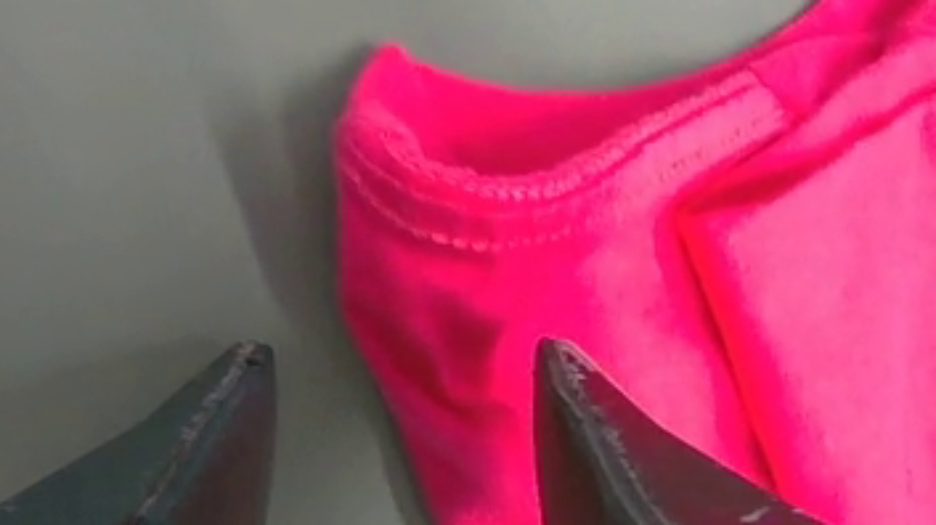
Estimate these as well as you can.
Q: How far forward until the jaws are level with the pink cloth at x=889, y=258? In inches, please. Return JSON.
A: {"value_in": 1.6}
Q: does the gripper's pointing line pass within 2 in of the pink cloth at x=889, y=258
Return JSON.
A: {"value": false}
